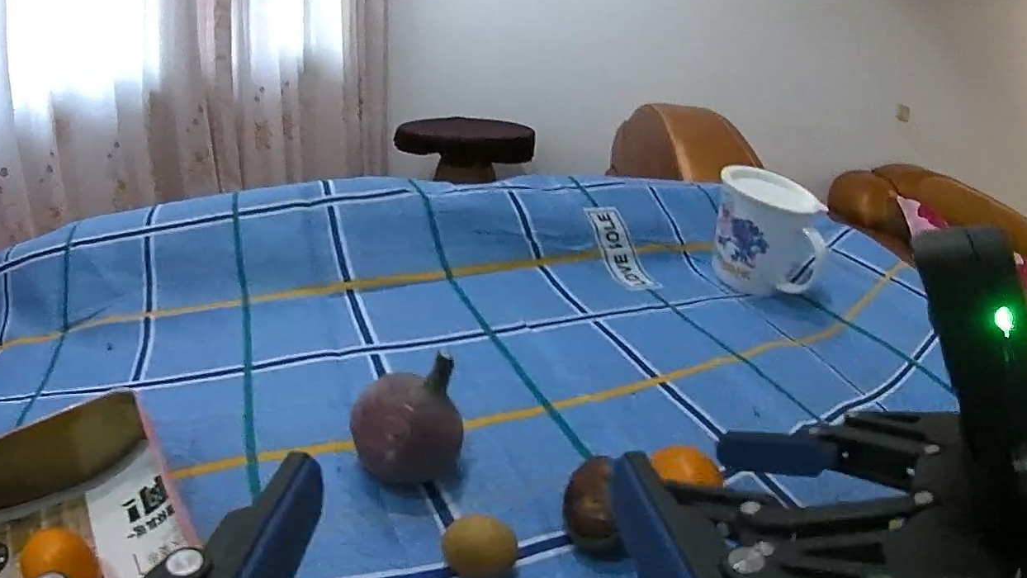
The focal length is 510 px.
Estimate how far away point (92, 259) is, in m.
0.322
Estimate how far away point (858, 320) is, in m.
0.346
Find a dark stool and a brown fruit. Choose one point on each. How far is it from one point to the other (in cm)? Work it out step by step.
Dark stool: pixel (467, 144), depth ≈ 194.8 cm
Brown fruit: pixel (407, 430), depth ≈ 19.9 cm
Offset in the image plane ≈ 79.5 cm
Depth offset = 194.8 - 19.9 = 174.9 cm
Straight-line distance = √(offset in the image plane² + depth offset²) = √(79.5² + 174.9²) = 192.1 cm
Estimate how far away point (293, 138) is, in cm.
171.8
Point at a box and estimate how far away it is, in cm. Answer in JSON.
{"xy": [96, 452], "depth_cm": 19.1}
